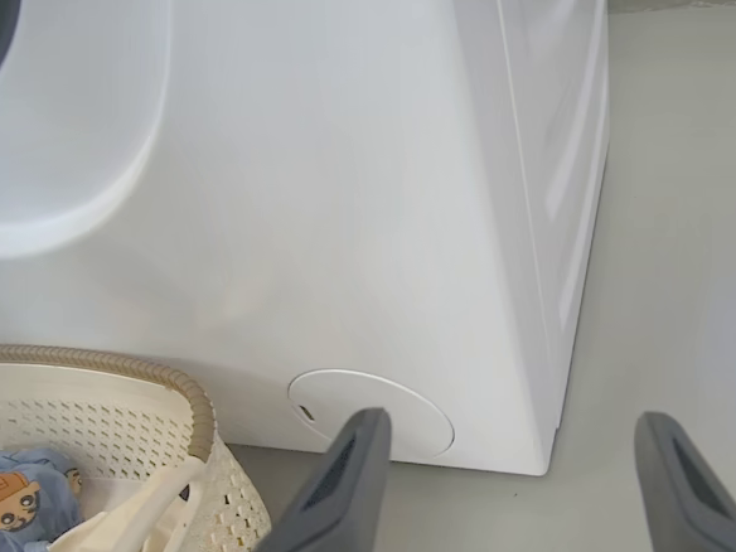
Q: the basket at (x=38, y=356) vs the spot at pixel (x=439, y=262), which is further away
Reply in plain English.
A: The farther one is the basket at (x=38, y=356).
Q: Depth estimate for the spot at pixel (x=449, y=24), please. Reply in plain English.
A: About 7.3 inches from the camera.
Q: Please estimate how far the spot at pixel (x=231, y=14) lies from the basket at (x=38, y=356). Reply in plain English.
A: Roughly 12.2 inches.
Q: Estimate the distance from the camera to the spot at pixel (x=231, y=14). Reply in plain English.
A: About 8.2 inches.
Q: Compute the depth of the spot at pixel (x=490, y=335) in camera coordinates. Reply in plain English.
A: The camera is 11.2 inches from the spot at pixel (x=490, y=335).
